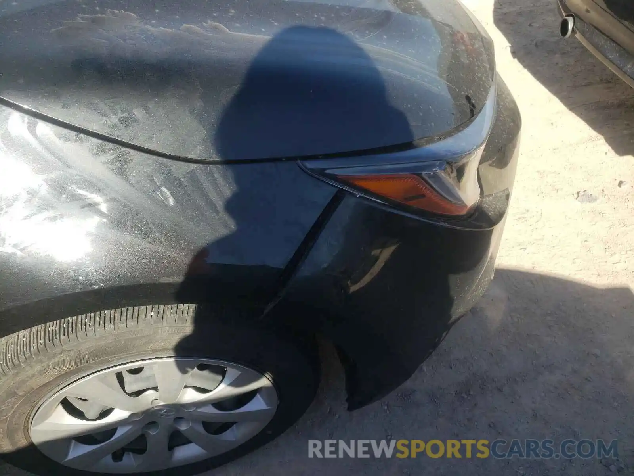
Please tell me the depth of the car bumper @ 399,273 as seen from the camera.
about 1.179 meters
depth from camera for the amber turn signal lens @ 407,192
about 1.131 meters
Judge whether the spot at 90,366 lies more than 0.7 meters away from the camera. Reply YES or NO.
YES
